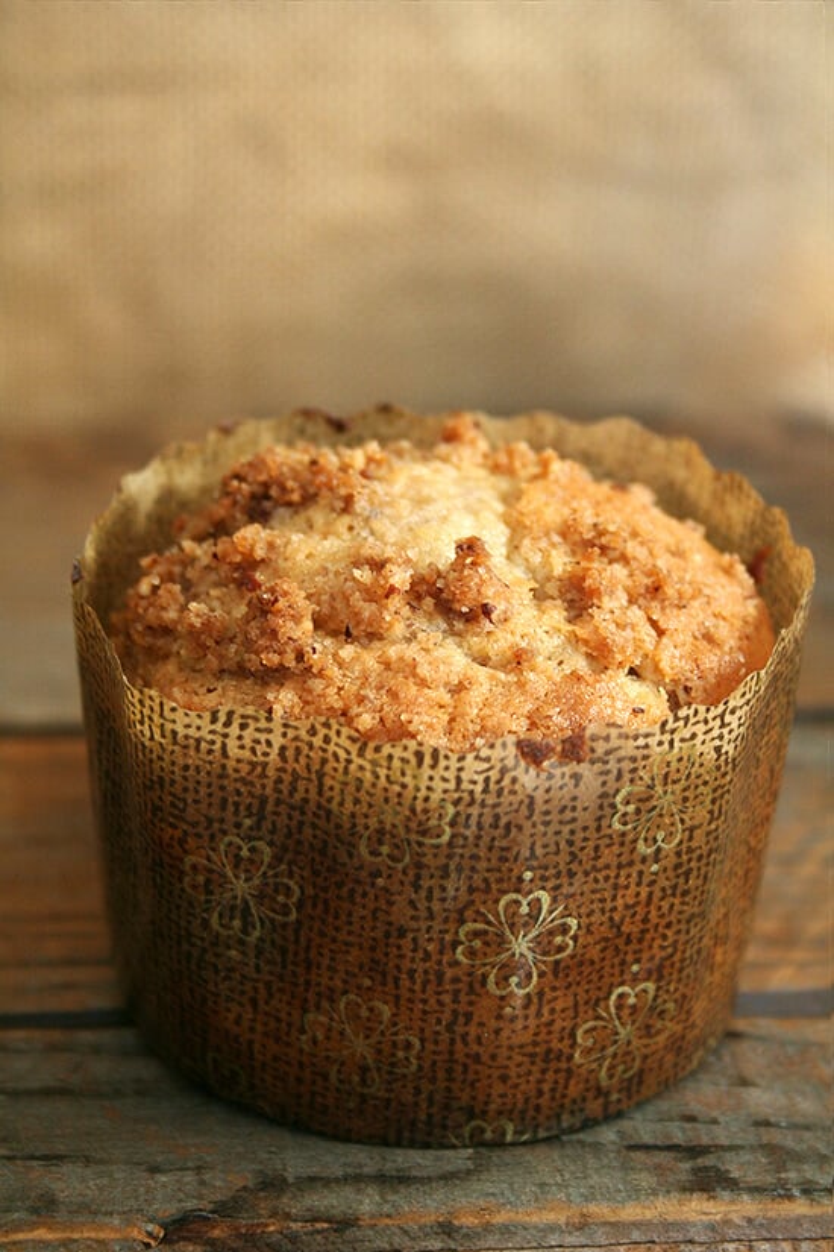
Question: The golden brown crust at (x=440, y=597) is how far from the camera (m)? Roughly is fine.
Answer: Roughly 0.25 m.

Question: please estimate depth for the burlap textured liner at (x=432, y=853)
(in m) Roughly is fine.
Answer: Roughly 0.24 m.

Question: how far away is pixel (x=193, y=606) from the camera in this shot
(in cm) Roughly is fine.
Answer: Roughly 26 cm.

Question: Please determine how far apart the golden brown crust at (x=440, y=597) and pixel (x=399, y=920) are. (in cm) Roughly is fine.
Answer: Roughly 3 cm.

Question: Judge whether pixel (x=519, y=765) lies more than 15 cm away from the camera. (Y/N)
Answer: Y.

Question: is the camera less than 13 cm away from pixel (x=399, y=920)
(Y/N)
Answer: N.

